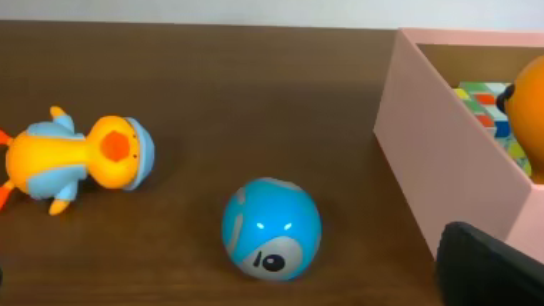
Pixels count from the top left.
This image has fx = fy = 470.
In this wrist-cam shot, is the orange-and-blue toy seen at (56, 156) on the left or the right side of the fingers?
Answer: left
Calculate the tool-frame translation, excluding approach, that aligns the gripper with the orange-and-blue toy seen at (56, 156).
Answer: left: 11.1 cm and down: 10.8 cm
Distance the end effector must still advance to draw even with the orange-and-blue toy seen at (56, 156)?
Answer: approximately 18.8 cm
